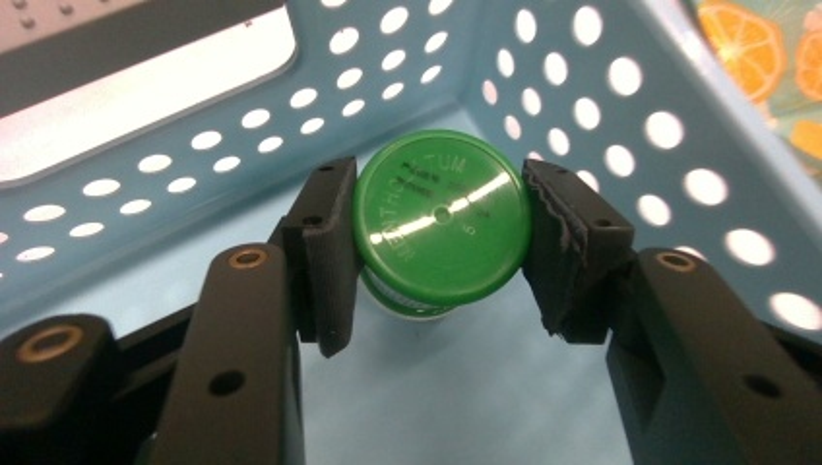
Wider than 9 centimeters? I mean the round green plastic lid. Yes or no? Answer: no
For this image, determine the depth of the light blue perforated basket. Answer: 10.6 centimeters
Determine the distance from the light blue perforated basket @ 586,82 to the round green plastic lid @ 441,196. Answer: 5.1 centimeters
